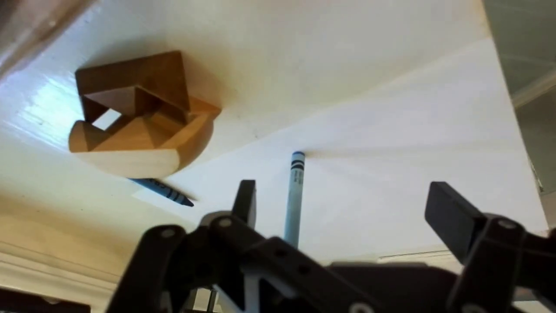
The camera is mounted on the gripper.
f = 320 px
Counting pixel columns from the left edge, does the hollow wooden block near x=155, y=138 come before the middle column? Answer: yes
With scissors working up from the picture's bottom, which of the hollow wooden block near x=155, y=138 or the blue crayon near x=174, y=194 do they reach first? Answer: the blue crayon
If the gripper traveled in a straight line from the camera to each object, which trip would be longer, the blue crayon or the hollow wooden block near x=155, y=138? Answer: the blue crayon
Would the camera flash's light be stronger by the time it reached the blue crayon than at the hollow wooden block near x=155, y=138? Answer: no
